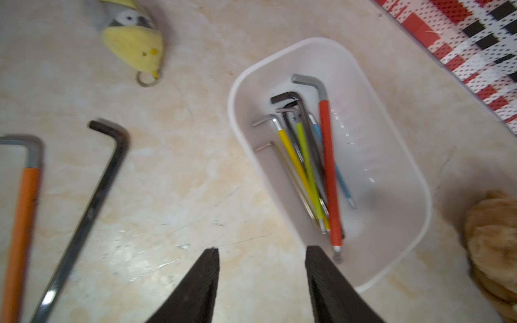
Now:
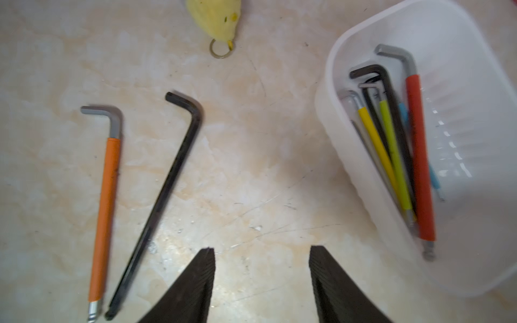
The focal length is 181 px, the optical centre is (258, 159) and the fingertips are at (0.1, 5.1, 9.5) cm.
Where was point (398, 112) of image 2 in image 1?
[313, 132]
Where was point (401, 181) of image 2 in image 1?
[315, 193]
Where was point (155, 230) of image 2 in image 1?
[77, 257]
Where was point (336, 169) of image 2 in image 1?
[260, 185]
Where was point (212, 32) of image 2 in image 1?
[134, 64]
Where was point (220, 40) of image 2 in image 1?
[143, 71]
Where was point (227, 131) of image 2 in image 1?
[154, 155]
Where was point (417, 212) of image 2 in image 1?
[330, 220]
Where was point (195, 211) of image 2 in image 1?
[120, 235]
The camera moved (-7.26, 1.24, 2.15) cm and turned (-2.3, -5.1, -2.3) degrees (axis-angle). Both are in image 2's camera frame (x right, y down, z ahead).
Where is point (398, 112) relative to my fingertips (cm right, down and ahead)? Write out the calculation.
Match in image 1: (313, 132)
Lens distortion: small
Corrected for the turn = (313, 132) rotated by (2.3, 5.1, 2.3) degrees = (333, 126)
Shift in x = 333 - 398 = -65 px
Pixels from centre = 333 - 258 = 75 px
Depth = (focal length · move right - pixels from centre · move ahead) / shift = (181 · (-7.26) - 75 · 2.15) / (-65) = (-1314.06 - 161.25) / (-65) = -1475.31 / (-65) = 22.7 cm
Right of the camera ≈ 17.6 cm
Down from the camera ≈ -5.6 cm
Offset = (right, down, depth) - fingertips = (17.6, -5.6, 22.7) - (0.1, 5.1, 9.5) = (17.5, -10.7, 13.2) cm
Between the fingers? no
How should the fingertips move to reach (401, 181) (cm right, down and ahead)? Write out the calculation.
Match in image 1: (315, 193)
Lens distortion: small
Corrected for the turn = (315, 193) rotated by (2.3, 5.1, 2.3) degrees = (331, 189)
Shift in x = 331 - 401 = -70 px
Pixels from centre = 331 - 258 = 73 px
Depth = (focal length · move right - pixels from centre · move ahead) / shift = (181 · (-7.26) - 73 · 2.15) / (-70) = (-1314.06 - 156.95) / (-70) = -1471.01 / (-70) = 21.0 cm
Right of the camera ≈ 16.5 cm
Down from the camera ≈ 2.3 cm
Offset = (right, down, depth) - fingertips = (16.5, 2.3, 21.0) - (0.1, 5.1, 9.5) = (16.4, -2.8, 11.5) cm
Between the fingers? no
